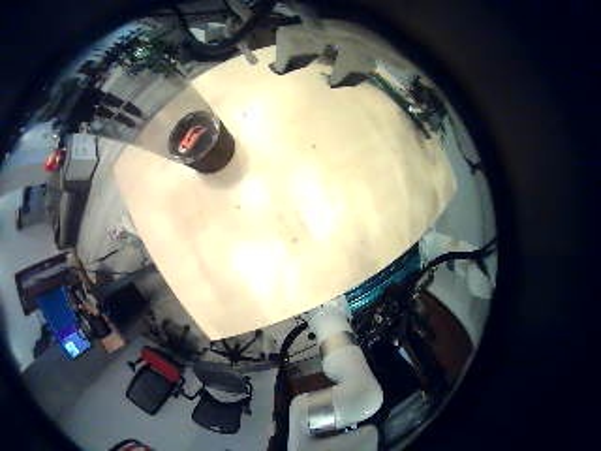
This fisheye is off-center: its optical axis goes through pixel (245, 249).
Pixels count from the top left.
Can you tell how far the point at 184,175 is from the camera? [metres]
0.317 m

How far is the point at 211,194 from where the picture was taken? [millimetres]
315 mm

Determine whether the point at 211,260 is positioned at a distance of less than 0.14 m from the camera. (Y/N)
N

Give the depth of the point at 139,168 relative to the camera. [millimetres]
339 mm

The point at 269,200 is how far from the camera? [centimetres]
29.2 cm

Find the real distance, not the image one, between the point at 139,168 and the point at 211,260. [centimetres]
38.1 cm

